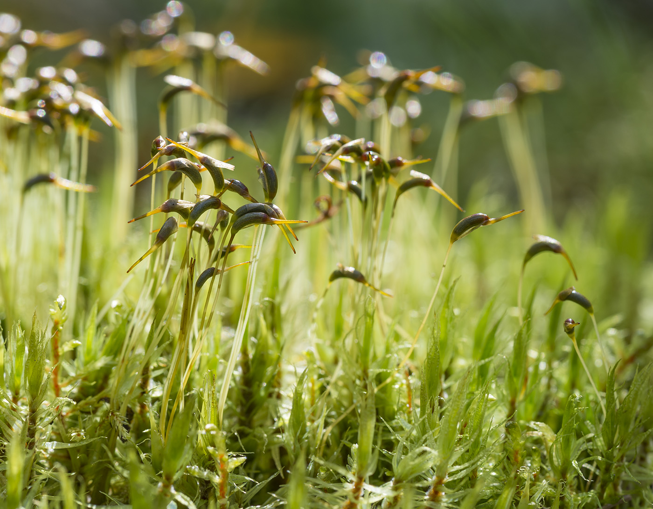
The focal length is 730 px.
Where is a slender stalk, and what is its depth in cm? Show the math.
Location: (79, 224)
Opposite edges: (72, 330), (87, 124)
Span in pixels = √((87 − 72)² + (330 − 124)²) = 207 px
True span ≈ 1.7 cm
Depth = focal length × true span / span in pixels = 730 × 1.7 / 207 = 6.0 cm
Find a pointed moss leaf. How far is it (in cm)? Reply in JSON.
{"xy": [431, 381], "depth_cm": 4.7}
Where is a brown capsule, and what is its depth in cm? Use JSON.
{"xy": [475, 224], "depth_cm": 4.4}
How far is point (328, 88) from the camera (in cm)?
5.9
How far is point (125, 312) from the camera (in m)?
0.053
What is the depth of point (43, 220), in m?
0.069
